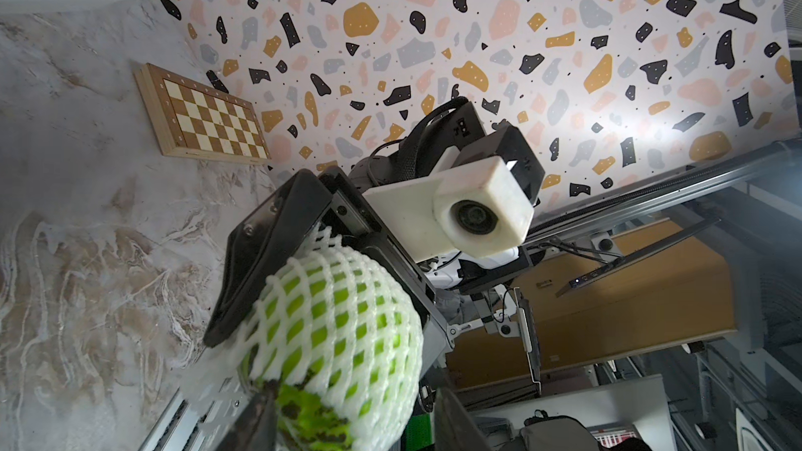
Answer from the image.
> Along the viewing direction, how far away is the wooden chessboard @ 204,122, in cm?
Depth: 53.3 centimeters.
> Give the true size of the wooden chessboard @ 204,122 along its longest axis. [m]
Roughly 0.229 meters at its longest.
